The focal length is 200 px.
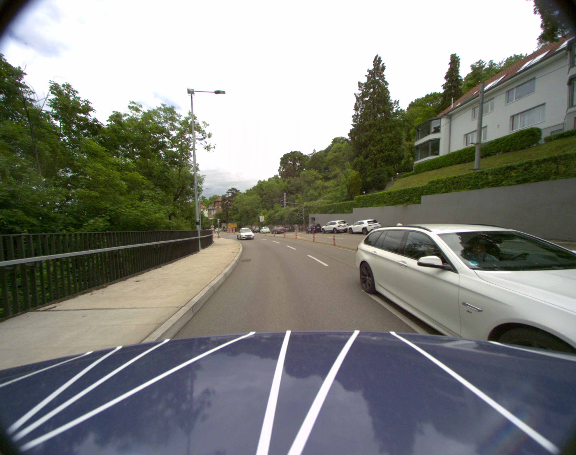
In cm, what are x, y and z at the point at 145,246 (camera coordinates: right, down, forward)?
(-481, 55, 679)

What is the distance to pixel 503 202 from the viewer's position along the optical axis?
11.9 m

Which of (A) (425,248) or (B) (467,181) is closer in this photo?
(A) (425,248)

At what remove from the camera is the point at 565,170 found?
32.4 ft

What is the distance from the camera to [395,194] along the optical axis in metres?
21.4

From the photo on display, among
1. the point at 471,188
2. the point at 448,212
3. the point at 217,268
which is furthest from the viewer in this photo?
the point at 448,212

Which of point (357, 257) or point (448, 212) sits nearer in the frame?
point (357, 257)

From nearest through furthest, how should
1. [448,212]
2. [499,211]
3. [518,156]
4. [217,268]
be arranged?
[217,268], [499,211], [448,212], [518,156]

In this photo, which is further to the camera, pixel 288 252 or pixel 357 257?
pixel 288 252

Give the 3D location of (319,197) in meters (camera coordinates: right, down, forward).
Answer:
(6.92, -7.44, 46.55)

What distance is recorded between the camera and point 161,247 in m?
7.66

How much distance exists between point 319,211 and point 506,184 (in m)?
28.3

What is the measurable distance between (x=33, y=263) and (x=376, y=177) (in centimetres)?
3528

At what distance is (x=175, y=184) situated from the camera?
1430 cm

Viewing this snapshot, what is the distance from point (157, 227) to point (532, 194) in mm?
18776

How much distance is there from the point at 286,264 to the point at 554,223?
13073mm

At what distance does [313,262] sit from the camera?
884 centimetres

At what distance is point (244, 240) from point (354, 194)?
65.2ft

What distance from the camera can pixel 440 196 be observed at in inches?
630

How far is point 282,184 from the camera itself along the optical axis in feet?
231

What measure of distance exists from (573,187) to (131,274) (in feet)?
59.9

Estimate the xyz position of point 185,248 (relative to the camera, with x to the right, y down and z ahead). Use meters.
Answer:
(-5.22, 0.93, 10.16)

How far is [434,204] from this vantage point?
649 inches
